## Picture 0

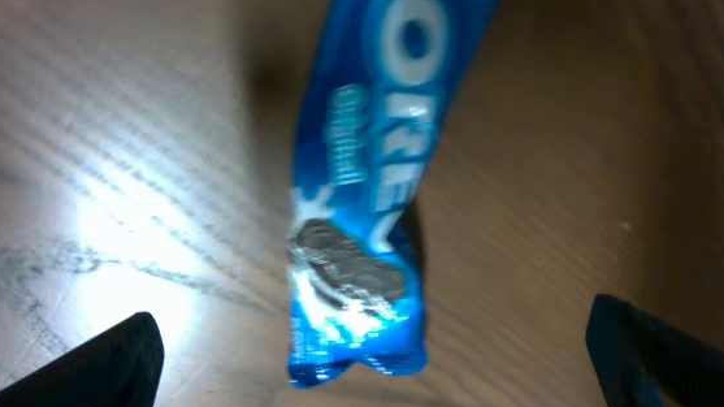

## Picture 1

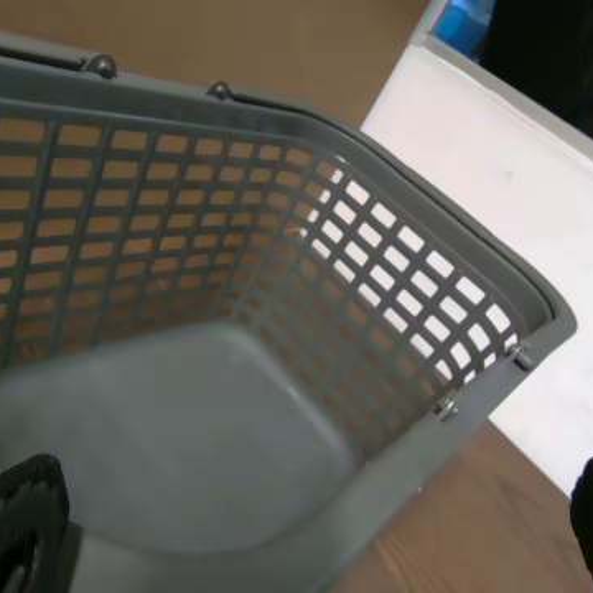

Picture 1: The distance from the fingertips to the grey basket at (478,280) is 38 cm.
